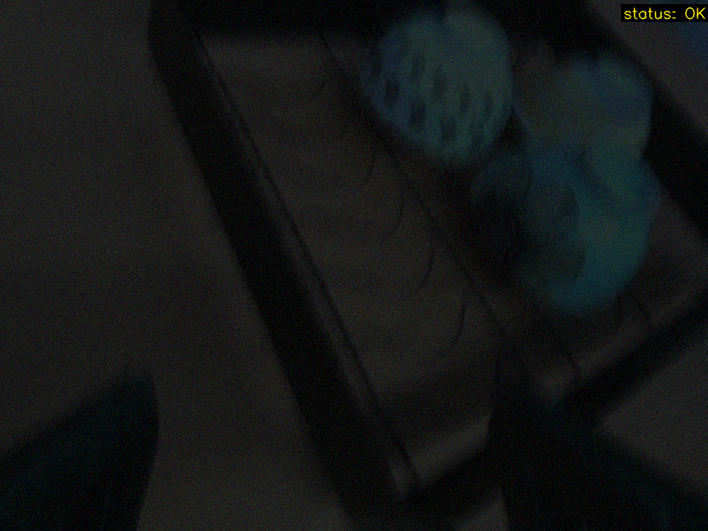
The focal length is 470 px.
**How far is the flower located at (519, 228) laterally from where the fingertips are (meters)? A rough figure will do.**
0.11 right

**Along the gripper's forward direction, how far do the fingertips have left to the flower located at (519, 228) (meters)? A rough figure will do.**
0.18

